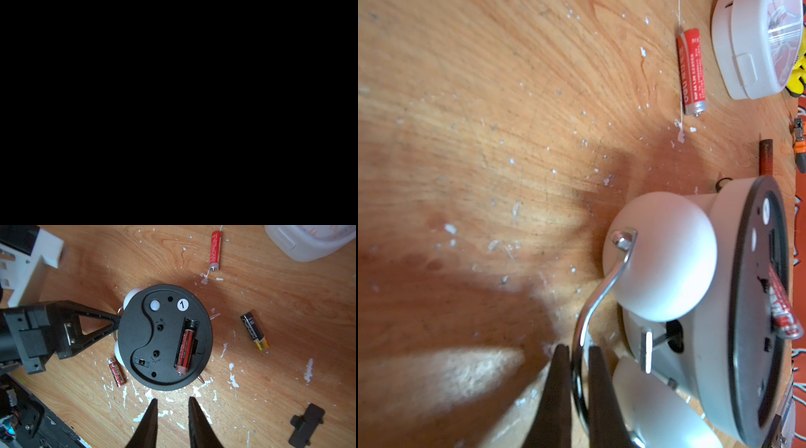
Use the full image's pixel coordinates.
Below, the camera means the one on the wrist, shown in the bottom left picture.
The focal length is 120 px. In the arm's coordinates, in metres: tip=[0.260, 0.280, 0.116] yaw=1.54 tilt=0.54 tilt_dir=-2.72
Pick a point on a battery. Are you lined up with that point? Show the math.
Battery: pixel (185, 350)
Going straight down, the gripper lands at: (185, 382)
Gap right in the image ≈ 0.001 m
Gap up in the image ≈ 0.035 m
Image right, in the arm's axes = (cos(yaw), sin(yaw)) = (cos(1.54), sin(1.54)) = (0.031, 1.000)
Image up, in the arm's axes = (-sin(yaw), cos(yaw)) = (-1.000, 0.031)
Move = gap right * image right + gap up * image up = 0.001 * (0.031, 1.000) + 0.035 * (-1.000, 0.031) = (-0.035, 0.002) m
New position = tip + move = (0.260, 0.280) + (-0.035, 0.002) = (0.225, 0.282) m
Distance to move = sqrt((-0.035)^2 + 0.002^2) = 0.035 m
Lined up (within 0.02 m)? 0.035 >= 0.02, so no
